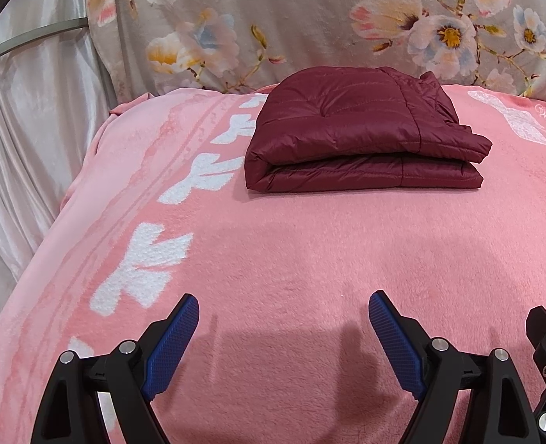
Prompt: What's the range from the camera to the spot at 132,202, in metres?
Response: 0.300 m

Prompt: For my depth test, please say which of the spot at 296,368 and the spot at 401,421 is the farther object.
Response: the spot at 296,368

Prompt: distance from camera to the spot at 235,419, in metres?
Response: 0.095 m

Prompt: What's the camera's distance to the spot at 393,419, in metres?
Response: 0.077 m

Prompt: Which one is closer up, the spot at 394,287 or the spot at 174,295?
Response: the spot at 394,287

